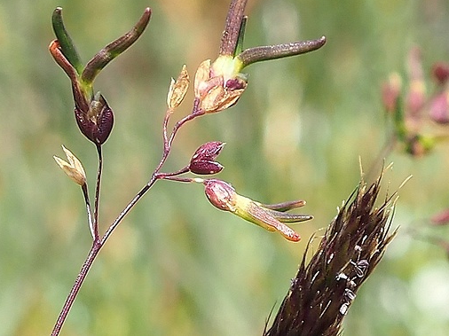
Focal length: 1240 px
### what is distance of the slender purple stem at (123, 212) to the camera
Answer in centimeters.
10.4 cm

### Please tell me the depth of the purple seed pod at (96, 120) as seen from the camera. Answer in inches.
4.4 in

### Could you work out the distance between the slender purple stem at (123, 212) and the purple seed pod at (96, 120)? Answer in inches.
0.4 in

